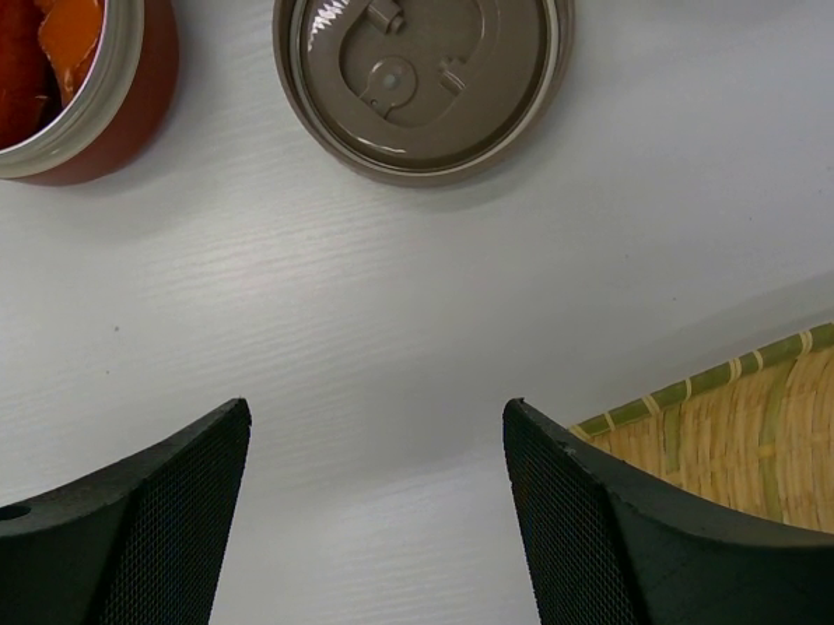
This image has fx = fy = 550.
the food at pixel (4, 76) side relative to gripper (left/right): left
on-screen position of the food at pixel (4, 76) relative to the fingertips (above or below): above
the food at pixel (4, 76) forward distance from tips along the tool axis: 13.1 centimeters
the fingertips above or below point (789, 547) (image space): above
